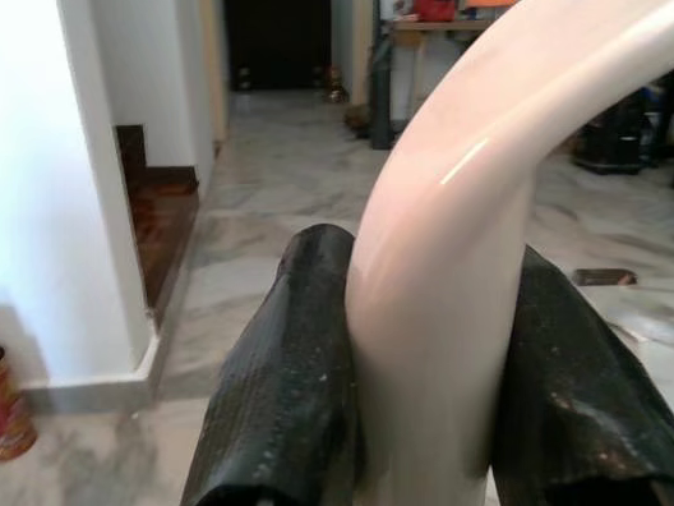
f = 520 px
how far is the surface at [374, 366] from the surface at [70, 173] in real life
A: 27.4cm
B: 101.3cm
C: 52.7cm
Answer: B
The surface at [70, 173] — depth?
A: 93.3cm
B: 64.8cm
Answer: A
Which is further off, the surface at [26, 488] or the surface at [425, 291]?
A: the surface at [425, 291]
B: the surface at [26, 488]
Answer: B
Given the surface at [58, 54] and the surface at [304, 243], return the one farther from the camera.
A: the surface at [304, 243]
B: the surface at [58, 54]
Answer: B
Need depth of the surface at [374, 366] from the camera.
A: 2.9cm
B: 6.4cm
C: 4.3cm
Answer: B
Looking at this photo, what's the depth of the surface at [469, 502]?
A: 12.1cm
B: 18.7cm
C: 7.8cm
Answer: C
